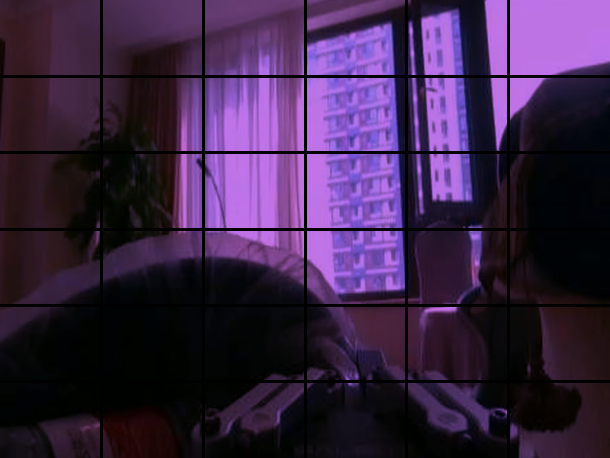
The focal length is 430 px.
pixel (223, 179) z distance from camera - 3.7 meters.
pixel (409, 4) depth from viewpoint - 3.4 meters.
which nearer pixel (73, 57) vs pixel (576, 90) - Pixel (576, 90).
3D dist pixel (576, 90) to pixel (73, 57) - 3.5 meters.
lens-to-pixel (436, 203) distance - 3.2 meters.
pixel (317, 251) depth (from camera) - 3.4 meters.
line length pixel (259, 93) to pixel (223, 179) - 0.6 meters.
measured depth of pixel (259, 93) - 3.6 meters.
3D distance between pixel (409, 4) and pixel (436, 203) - 1.2 meters.
